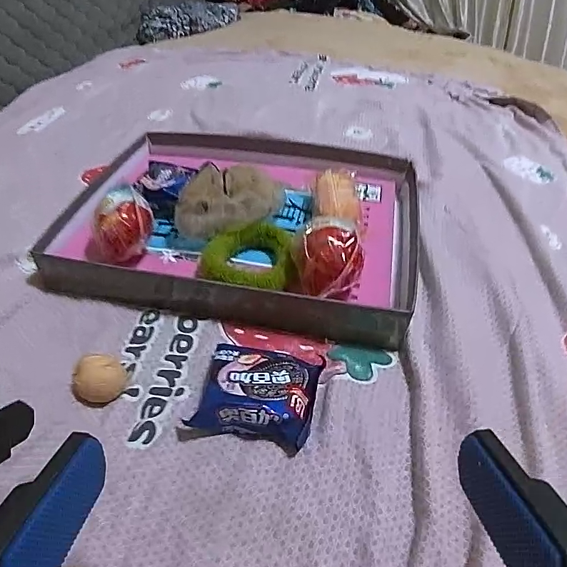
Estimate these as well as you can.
If the camera had to dodge the toy egg at pixel [123, 218], which way should it dodge, left or right?
Right.
If a cursor that belongs on the toy egg at pixel [123, 218] sat on the blue snack packet at pixel [262, 395] instead, which way would it be off, right or left?
Right.
With depth measured from the camera, does `depth(the green scrunchie at pixel [262, 234]) < depth(the blue snack packet at pixel [262, 395])` hold?
No.
If someone wrongly assumed the green scrunchie at pixel [262, 234] and the blue snack packet at pixel [262, 395] were equally far from the camera, would they underestimate or overestimate how big the green scrunchie at pixel [262, 234] is compared with the blue snack packet at pixel [262, 395]?
Underestimate.
Ranked by vertical place in the image, with rank 1 nearest the top edge, which of the toy egg at pixel [123, 218] or the blue snack packet at pixel [262, 395] has the higher-numbered rank?
The blue snack packet.
